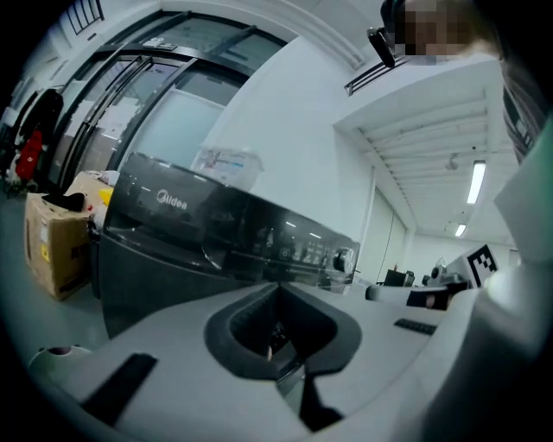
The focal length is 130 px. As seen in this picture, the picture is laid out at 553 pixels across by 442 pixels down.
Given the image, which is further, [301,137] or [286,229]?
[301,137]

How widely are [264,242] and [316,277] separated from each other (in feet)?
0.492

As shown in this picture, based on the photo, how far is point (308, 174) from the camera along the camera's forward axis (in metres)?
1.335

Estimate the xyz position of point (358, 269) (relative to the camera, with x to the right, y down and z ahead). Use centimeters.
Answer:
(150.2, 95.2, 212.3)

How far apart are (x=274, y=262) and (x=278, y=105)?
5.204ft

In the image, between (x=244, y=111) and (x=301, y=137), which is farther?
(x=301, y=137)

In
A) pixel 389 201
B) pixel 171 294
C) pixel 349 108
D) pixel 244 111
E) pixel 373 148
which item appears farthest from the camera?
pixel 389 201

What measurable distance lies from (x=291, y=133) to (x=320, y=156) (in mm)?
436

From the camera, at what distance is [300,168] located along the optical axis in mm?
1285

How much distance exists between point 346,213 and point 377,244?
1.617m

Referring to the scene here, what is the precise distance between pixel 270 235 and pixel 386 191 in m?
3.279

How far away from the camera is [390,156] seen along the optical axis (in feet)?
5.746

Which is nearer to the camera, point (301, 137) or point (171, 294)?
point (171, 294)

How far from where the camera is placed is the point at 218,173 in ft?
0.801

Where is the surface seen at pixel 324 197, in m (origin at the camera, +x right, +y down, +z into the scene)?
(0.541, -0.252, 1.448)

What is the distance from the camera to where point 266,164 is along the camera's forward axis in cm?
113.2

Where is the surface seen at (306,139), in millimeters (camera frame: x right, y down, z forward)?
(318, -887, 1302)

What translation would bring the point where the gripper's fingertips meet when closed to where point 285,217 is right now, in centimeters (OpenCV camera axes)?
(0.5, -5.5, 11.0)

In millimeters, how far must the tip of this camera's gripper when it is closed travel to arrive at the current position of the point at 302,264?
140

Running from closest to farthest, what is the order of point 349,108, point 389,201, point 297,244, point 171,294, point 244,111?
1. point 171,294
2. point 297,244
3. point 244,111
4. point 349,108
5. point 389,201

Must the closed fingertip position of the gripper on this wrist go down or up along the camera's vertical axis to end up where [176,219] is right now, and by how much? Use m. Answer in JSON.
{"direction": "up", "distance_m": 0.052}

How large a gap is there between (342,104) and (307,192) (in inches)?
58.04

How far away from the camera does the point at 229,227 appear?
0.181 m

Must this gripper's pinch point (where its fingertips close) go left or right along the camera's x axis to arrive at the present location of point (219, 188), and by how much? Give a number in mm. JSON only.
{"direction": "left", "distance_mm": 91}

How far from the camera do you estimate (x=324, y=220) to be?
1470 millimetres

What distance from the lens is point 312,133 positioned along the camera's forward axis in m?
1.336

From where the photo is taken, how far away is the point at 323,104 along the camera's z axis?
1402 millimetres
